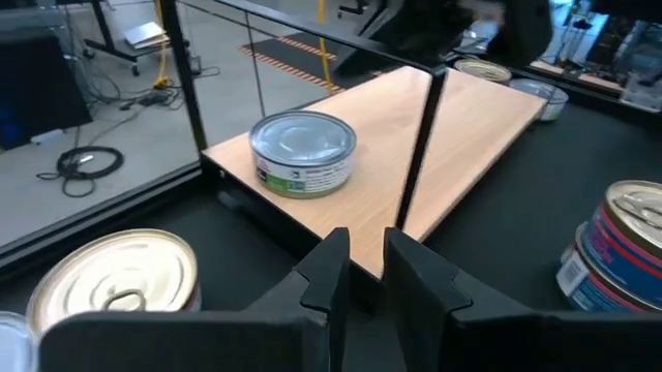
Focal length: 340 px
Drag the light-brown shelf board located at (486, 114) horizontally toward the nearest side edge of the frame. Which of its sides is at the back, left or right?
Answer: left
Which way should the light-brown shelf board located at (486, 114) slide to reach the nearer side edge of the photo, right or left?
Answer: right
